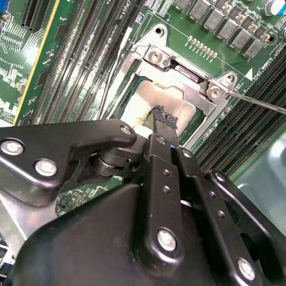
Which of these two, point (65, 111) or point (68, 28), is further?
point (65, 111)

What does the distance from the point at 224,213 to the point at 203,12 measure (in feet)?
0.358

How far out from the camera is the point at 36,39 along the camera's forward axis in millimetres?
144

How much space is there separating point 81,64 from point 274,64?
0.124 m

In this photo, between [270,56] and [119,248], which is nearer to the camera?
[119,248]

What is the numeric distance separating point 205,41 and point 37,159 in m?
0.122

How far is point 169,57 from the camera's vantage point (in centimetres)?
14.7

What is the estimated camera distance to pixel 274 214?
6.22 inches

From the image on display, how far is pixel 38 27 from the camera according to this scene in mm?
137

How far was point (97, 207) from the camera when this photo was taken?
0.233 ft

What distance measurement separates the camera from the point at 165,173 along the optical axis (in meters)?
0.094

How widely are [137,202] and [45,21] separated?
121 mm

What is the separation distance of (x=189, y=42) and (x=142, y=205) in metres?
0.111

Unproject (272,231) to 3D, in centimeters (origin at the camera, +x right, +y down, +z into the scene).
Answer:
(5.2, 3.6, 9.6)

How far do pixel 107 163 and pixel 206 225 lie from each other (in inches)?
1.98

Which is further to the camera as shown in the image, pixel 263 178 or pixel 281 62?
pixel 263 178

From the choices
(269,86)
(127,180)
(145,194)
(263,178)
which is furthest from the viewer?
(263,178)

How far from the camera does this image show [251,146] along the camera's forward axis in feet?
0.599

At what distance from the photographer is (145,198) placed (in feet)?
0.252

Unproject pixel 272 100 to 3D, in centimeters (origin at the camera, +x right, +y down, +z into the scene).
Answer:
(8.9, -2.9, 16.3)

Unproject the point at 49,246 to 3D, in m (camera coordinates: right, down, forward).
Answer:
(-0.021, 0.024, 0.053)

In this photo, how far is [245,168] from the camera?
19.5cm

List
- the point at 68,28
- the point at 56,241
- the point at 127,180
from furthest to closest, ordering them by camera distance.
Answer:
1. the point at 68,28
2. the point at 127,180
3. the point at 56,241
